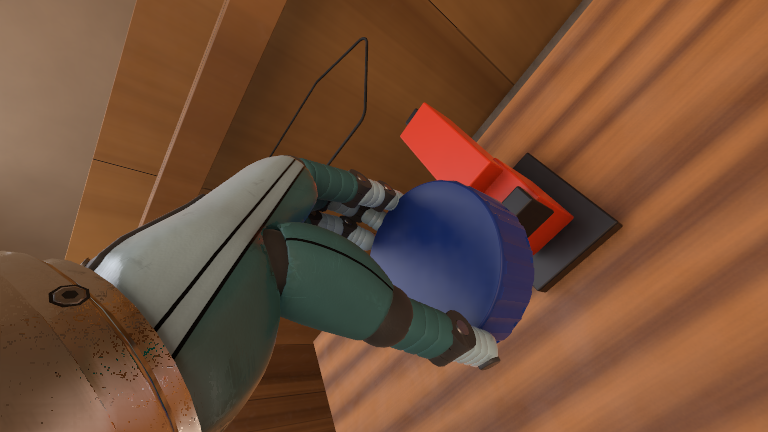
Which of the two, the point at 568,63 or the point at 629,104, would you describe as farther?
the point at 568,63

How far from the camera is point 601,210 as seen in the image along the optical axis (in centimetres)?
28.8

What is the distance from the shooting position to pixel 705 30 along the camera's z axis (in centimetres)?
27.8

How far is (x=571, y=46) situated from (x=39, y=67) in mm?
1470

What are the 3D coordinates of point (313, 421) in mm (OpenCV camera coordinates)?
(-317, 924, 1481)

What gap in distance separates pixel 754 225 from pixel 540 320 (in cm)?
16.9

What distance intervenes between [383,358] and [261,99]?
88.6 cm

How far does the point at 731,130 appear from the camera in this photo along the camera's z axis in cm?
25.1

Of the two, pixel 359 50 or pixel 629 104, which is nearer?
pixel 629 104

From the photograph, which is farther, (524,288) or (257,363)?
(524,288)

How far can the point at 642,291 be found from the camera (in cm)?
26.8

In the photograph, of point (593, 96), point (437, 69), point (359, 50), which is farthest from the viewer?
point (437, 69)

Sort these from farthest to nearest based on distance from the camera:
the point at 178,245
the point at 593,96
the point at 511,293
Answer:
the point at 593,96 > the point at 511,293 > the point at 178,245

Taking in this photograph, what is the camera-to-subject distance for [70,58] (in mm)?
1041

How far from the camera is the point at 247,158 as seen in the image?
3.731 feet

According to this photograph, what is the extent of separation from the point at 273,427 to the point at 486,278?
1584 mm

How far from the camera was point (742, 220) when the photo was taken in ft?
0.773

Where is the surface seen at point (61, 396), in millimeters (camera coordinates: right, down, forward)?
(-33, 19, 34)

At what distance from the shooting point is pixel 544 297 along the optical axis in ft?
1.059

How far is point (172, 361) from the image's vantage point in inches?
1.92

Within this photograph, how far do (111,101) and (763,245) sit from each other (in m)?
1.239

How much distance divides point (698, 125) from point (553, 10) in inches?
48.22

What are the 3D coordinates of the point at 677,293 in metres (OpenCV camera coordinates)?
(0.225, 0.059, 0.252)
